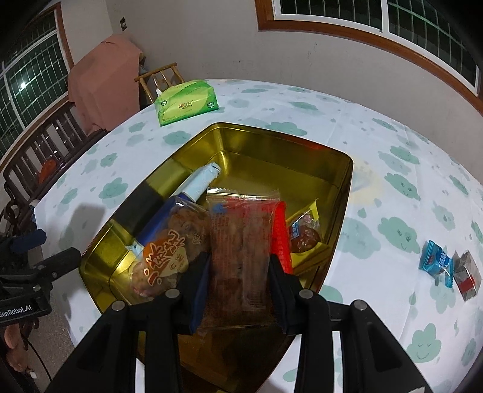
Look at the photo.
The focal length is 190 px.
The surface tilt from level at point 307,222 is 2 deg.
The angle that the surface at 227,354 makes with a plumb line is 85 deg.
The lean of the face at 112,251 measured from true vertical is 2 deg.
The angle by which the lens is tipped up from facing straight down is 41 deg.
